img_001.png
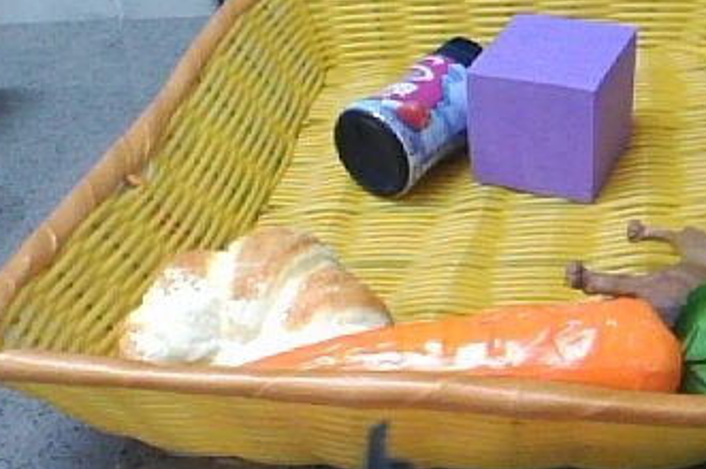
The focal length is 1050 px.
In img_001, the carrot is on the right.
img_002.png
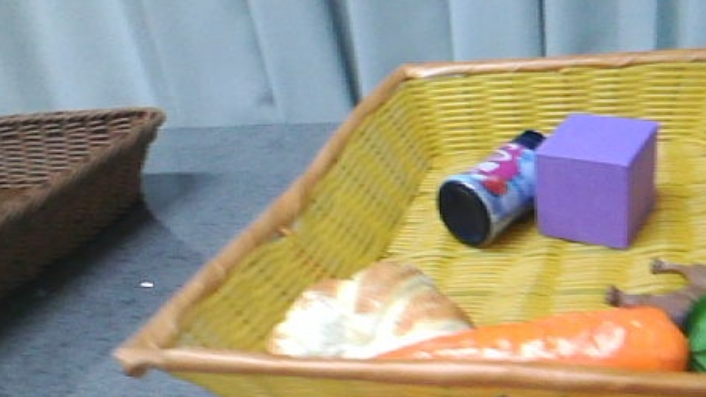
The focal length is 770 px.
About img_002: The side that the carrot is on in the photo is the right.
